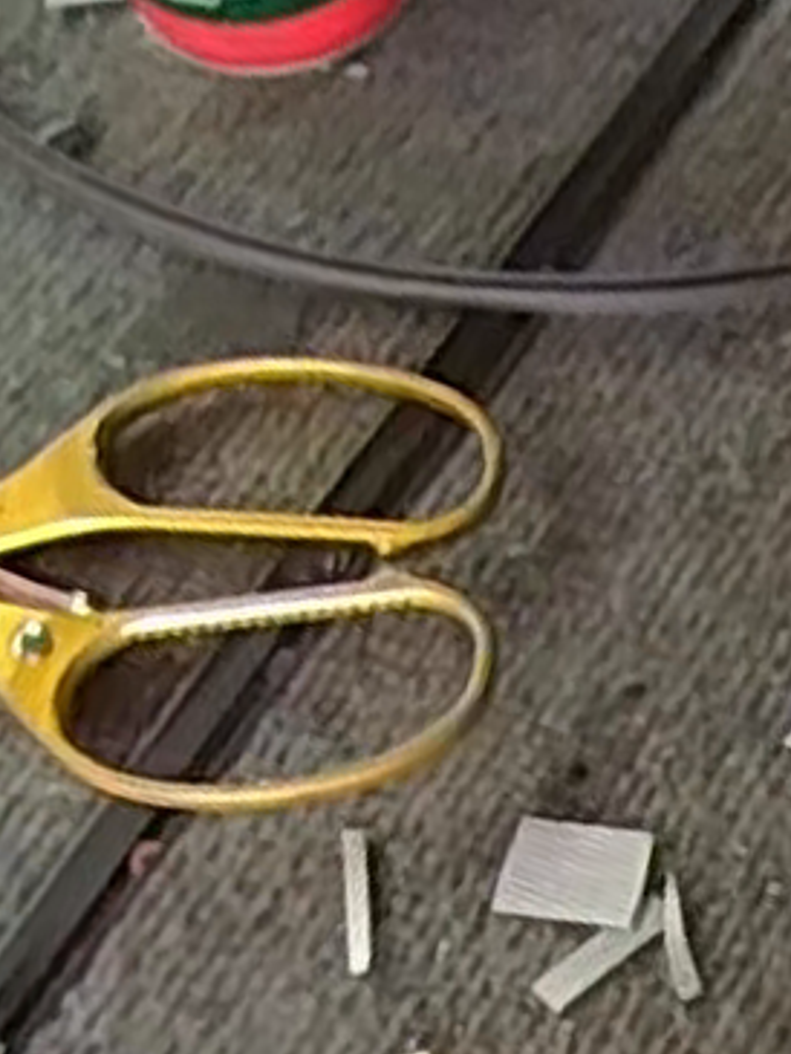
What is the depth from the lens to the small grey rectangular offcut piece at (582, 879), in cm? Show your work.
Opposite edges: (501, 866), (648, 884)
Physical span parallel to the image plane ≈ 2.5 cm
Apparent span = sqrt((648 - 501)^2 + (884 - 866)^2) = 148 px
Focal length ≈ 2000 px
Distance from the camera = focal length * physical span / apparent span = 2000 * 2.5 / 148 = 33.8 cm
